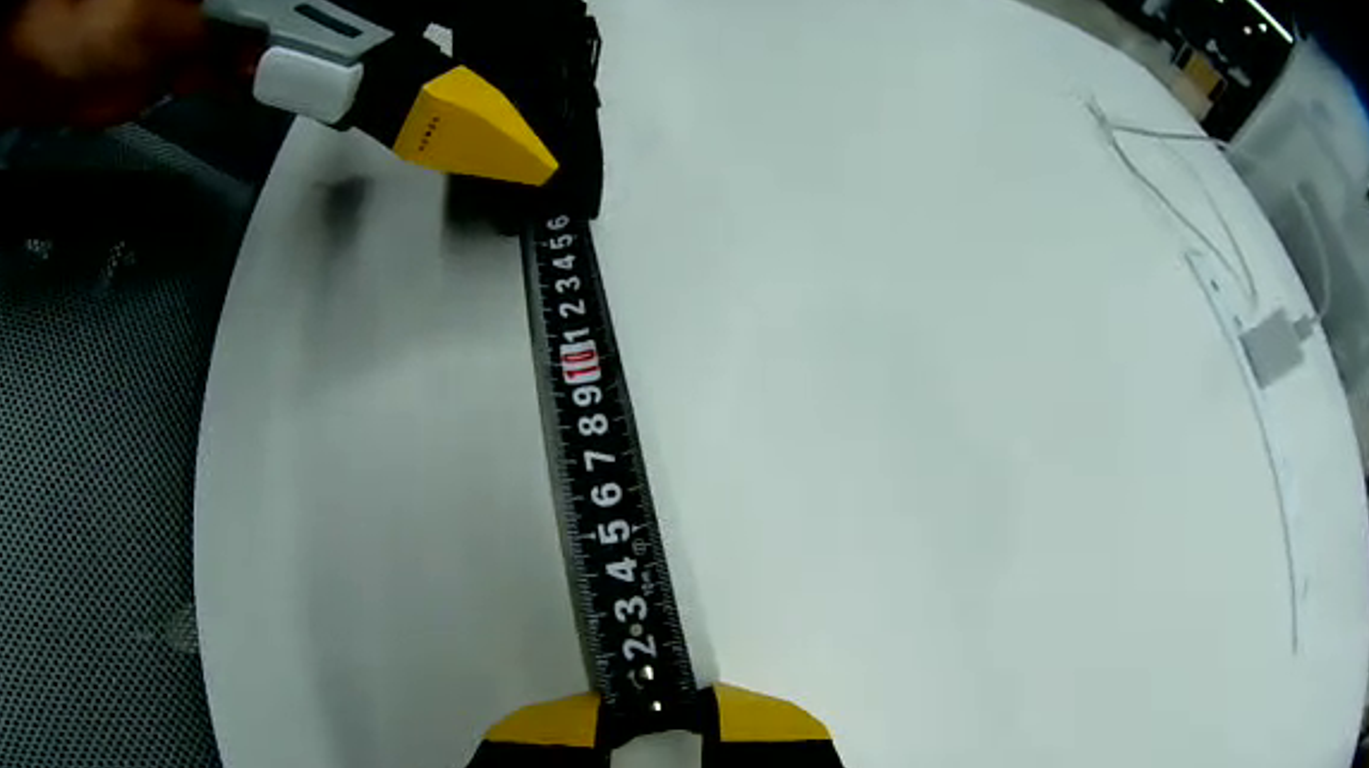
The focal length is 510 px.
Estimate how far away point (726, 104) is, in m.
0.196
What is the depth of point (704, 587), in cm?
13.1
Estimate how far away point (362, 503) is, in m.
0.139
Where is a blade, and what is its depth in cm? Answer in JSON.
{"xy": [601, 441], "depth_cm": 12.4}
